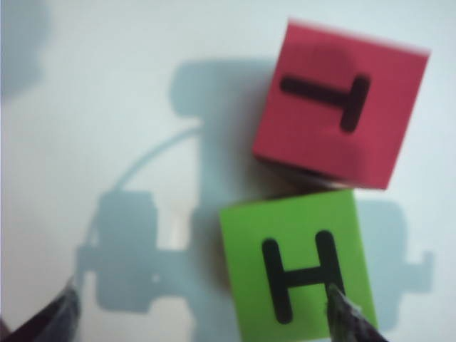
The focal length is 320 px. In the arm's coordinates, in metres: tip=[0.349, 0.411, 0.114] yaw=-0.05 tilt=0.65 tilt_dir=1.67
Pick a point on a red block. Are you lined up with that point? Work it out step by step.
Red block: pixel (343, 94)
Going straight down, the gripper lands at: (217, 274)
Error right in the picture ~ 0.045 m
Error up in the picture ~ 0.067 m
Picture right, in the arm's axes = (cos(yaw), sin(yaw)) = (cos(-0.05), sin(-0.05)) = (0.999, -0.050)
Picture up, in the arm's axes = (-sin(yaw), cos(yaw)) = (0.050, 0.999)
Move = error right * picture right + error up * picture up = 0.045 * (0.999, -0.050) + 0.067 * (0.050, 0.999) = (0.048, 0.065) m
Target = tip + move = (0.349, 0.411) + (0.048, 0.065) = (0.397, 0.476) m
Distance to move = sqrt(0.048**2 + 0.065**2) = 0.081 m
Lined up (within 0.02 m)? 0.081 >= 0.02, so no
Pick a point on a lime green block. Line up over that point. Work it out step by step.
Lime green block: pixel (292, 221)
Going straight down, the gripper lands at: (217, 274)
Error right in the picture ~ 0.028 m
Error up in the picture ~ 0.021 m
Picture right, in the arm's axes = (cos(yaw), sin(yaw)) = (cos(-0.05), sin(-0.05)) = (0.999, -0.050)
Picture up, in the arm's axes = (-sin(yaw), cos(yaw)) = (0.050, 0.999)
Move = error right * picture right + error up * picture up = 0.028 * (0.999, -0.050) + 0.021 * (0.050, 0.999) = (0.029, 0.020) m
Target = tip + move = (0.349, 0.411) + (0.029, 0.020) = (0.378, 0.431) m
Distance to move = sqrt(0.029**2 + 0.020**2) = 0.035 m
Already lined up (within 0.02 m)? 0.035 >= 0.02, so no
